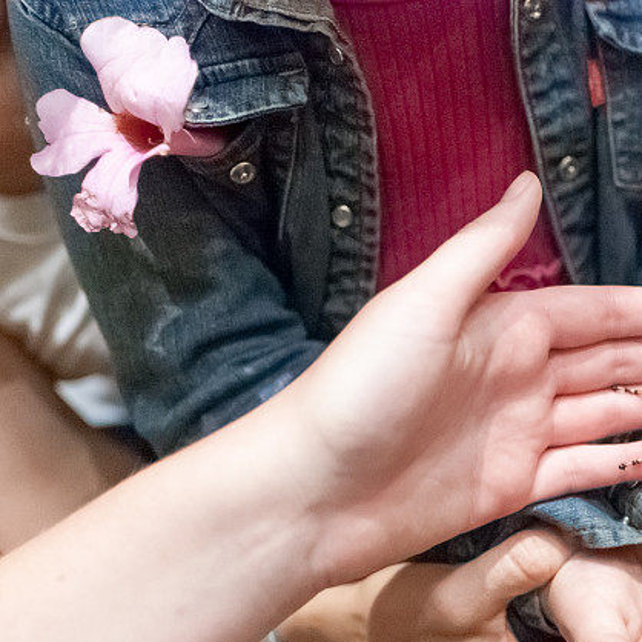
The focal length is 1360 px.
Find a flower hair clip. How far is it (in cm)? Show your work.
Position in the image: (126, 125)
Edges: (80, 226), (157, 31)
Size in the image = sqrt((157 - 80)^2 + (226 - 31)^2) = 210 px
Physical size: about 7.5 cm
Depth = focal length * physical size / size in the image = 1360 * 7.5 / 210 = 48.6 cm
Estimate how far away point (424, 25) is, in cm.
51.4
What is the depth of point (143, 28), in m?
0.484
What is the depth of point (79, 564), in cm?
47.2
